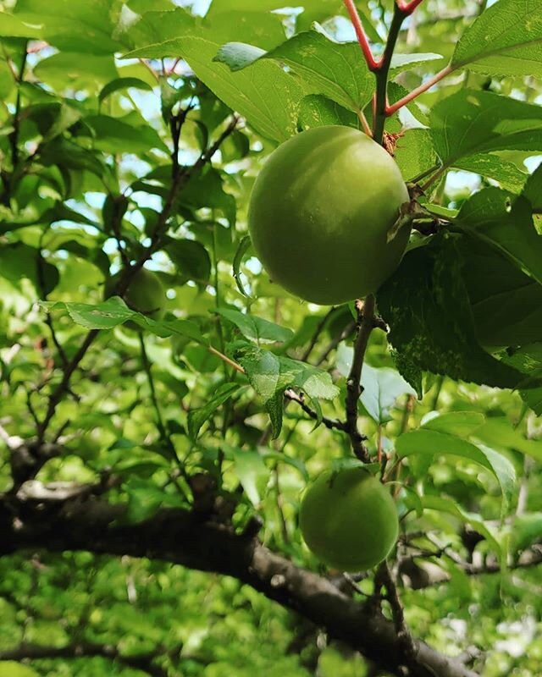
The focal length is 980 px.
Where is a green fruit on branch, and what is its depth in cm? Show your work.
Location: (328, 215)
Opposite edges: (326, 303), (333, 125)
Apparent span = √((333 − 326)² + (303 − 125)²) = 178 px
Physical span ≈ 4.3 cm
Depth = focal length × physical span / apparent span = 980 × 4.3 / 178 = 23.7 cm
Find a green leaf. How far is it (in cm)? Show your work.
Location: (240, 87)
Opposite edges: (150, 45), (295, 116)
Apparent span = √((295 − 150)² + (116 − 45)²) = 161 px
Physical span ≈ 4.4 cm
Depth = focal length × physical span / apparent span = 980 × 4.4 / 161 = 26.8 cm
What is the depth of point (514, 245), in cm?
24.1
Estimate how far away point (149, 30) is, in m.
0.39
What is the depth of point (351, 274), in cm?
24.0
